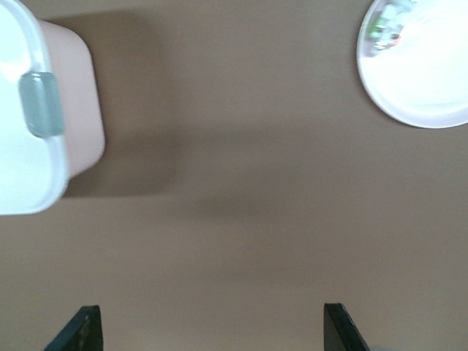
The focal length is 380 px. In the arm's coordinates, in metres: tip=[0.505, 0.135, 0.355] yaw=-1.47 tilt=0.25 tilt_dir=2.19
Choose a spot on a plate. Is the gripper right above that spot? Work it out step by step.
Plate: pixel (463, 53)
Where the gripper would land: (284, 155)
Offset right in the picture ≈ 0.205 m
Offset up in the picture ≈ 0.126 m
Picture right, in the arm's axes = (cos(yaw), sin(yaw)) = (cos(-1.47), sin(-1.47)) = (0.101, -0.995)
Picture up, in the arm's axes = (-sin(yaw), cos(yaw)) = (0.995, 0.101)
Move = offset right · picture right + offset up · picture up = 0.205 · (0.101, -0.995) + 0.126 · (0.995, 0.101) = (0.146, -0.191) m
New position = tip + move = (0.505, 0.135) + (0.146, -0.191) = (0.651, -0.056) m
Length of the move = √(0.146² + (-0.191)²) = 0.240 m
Lined up (within 0.02 m)? 0.240 ≥ 0.02, so no
